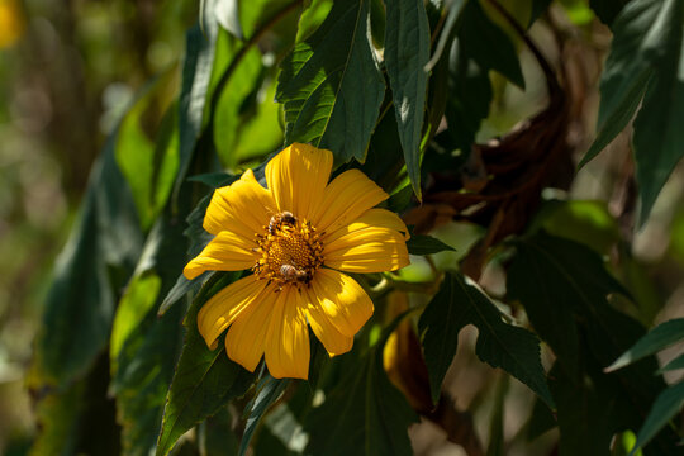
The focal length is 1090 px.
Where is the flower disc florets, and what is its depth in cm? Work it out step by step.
Position in the image: (289, 251)
Edge pixels: (280, 288), (291, 214)
Size in the image = √((291 − 280)² + (288 − 214)²) = 75 px
True size ≈ 2.9 cm
Depth = focal length × true size / size in the image = 1090 × 2.9 / 75 = 42.1 cm
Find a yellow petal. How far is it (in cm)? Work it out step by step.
Position in the image: (288, 337)
Edge pixels: (288, 376), (289, 286)
Size in the image = √((289 − 288)² + (376 − 286)²) = 90 px
True size ≈ 3.4 cm
Depth = focal length × true size / size in the image = 1090 × 3.4 / 90 = 41.2 cm
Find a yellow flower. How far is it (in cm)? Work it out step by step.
Position in the image: (295, 260)
Edge pixels: (240, 361), (346, 171)
Size in the image = √((346 − 240)² + (361 − 171)²) = 218 px
True size ≈ 8.5 cm
Depth = focal length × true size / size in the image = 1090 × 8.5 / 218 = 42.5 cm
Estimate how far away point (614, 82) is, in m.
0.37
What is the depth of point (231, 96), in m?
0.59
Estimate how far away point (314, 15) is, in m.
0.45
